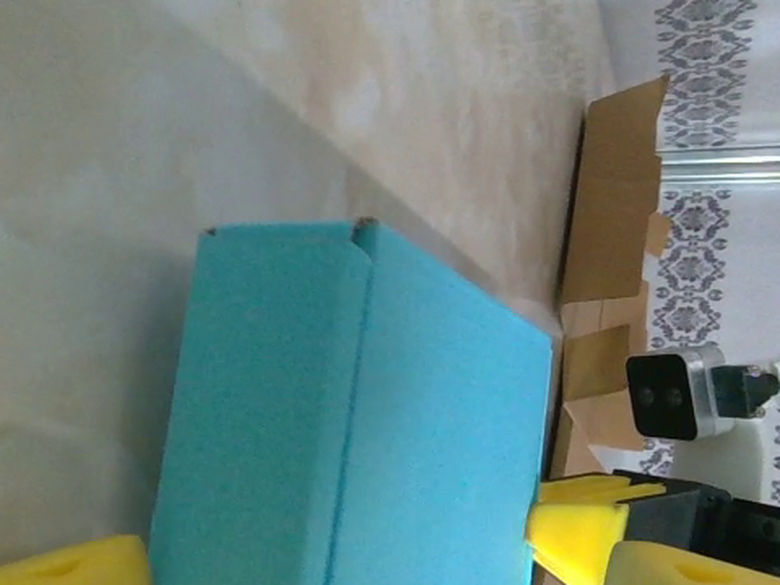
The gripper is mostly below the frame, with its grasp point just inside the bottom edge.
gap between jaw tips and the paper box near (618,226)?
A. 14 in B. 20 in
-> A
